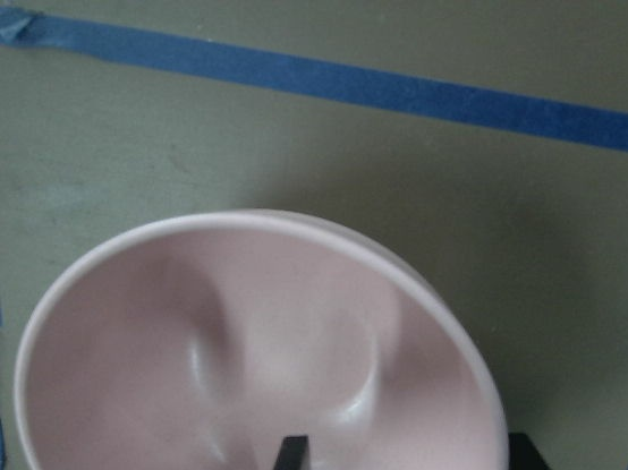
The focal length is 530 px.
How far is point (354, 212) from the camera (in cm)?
16.0
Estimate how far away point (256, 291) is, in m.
0.17
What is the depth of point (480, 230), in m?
0.16
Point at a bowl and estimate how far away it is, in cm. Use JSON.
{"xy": [171, 341], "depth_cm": 16.9}
